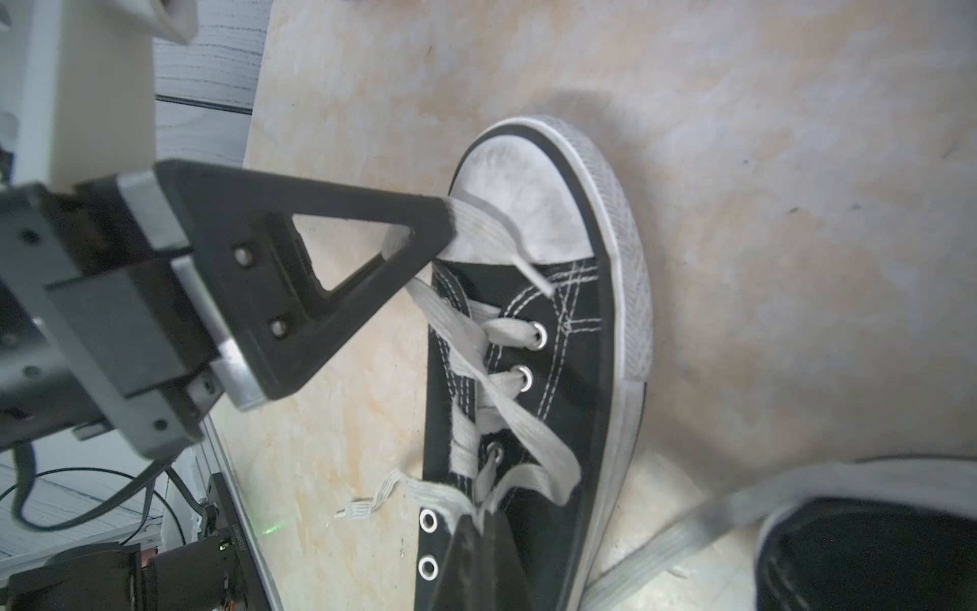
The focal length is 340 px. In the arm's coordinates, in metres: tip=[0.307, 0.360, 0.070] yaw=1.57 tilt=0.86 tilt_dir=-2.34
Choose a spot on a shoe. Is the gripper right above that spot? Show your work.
Shoe: pixel (534, 304)
Spot straight below the gripper: (529, 493)
Error right in the image ≈ 0.004 m
Error up in the image ≈ 0.058 m
Image right, in the arm's axes = (cos(yaw), sin(yaw)) = (cos(1.57), sin(1.57)) = (0.001, 1.000)
Image up, in the arm's axes = (-sin(yaw), cos(yaw)) = (-1.000, 0.001)
Move = error right × image right + error up × image up = 0.004 × (0.001, 1.000) + 0.058 × (-1.000, 0.001) = (-0.058, 0.004) m
Target = tip + move = (0.307, 0.360) + (-0.058, 0.004) = (0.249, 0.364) m
Distance to move = √((-0.058)² + 0.004²) = 0.058 m
Lined up (within 0.02 m)? 0.058 ≥ 0.02, so no
